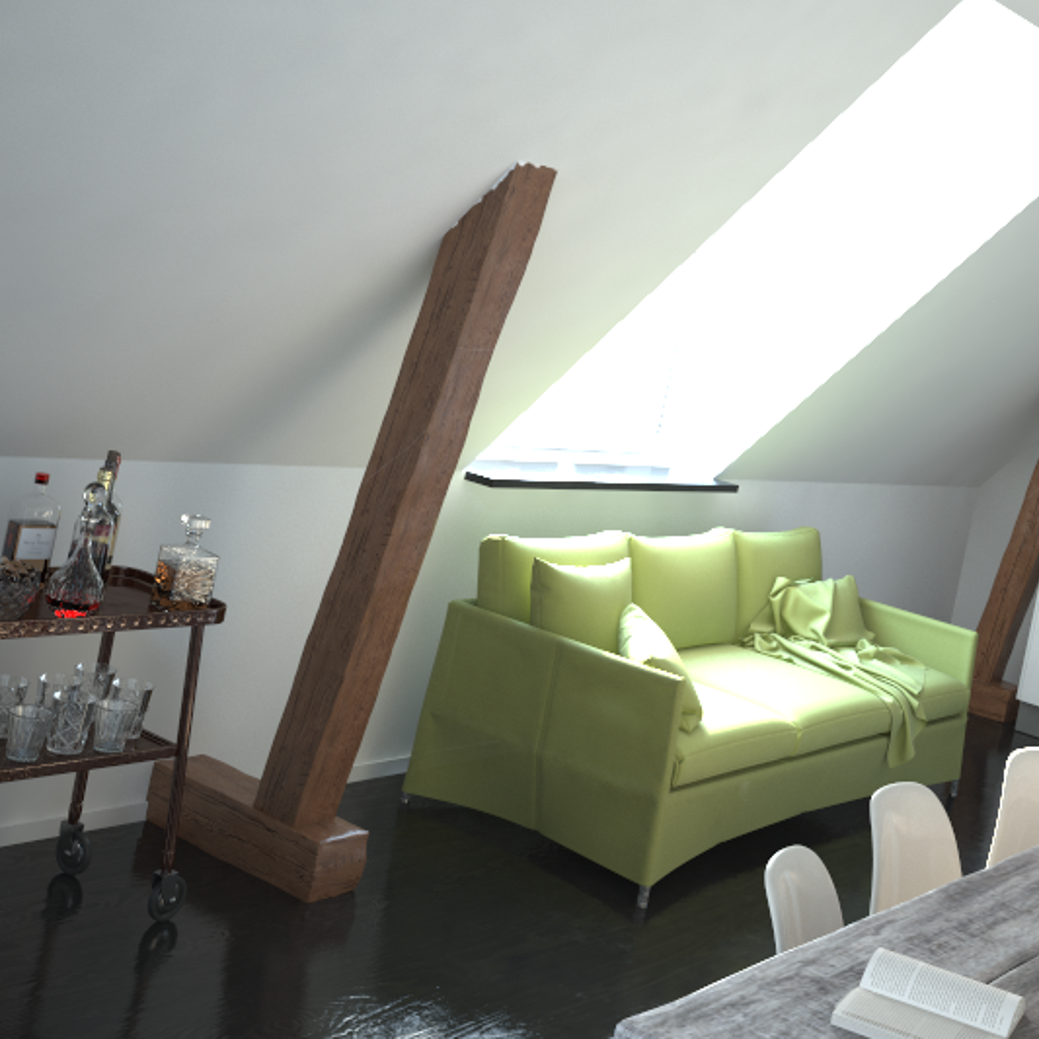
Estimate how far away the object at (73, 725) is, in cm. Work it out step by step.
Edges: (83, 686), (62, 756)
Physical size: about 15.7 cm
Size in pixels = sqrt((83 - 62)^2 + (756 - 686)^2) = 73 px
Focal length: about 1730 px
Depth = focal length * physical size / size in pixels = 1730 * 15.7 / 73 = 372.1 cm
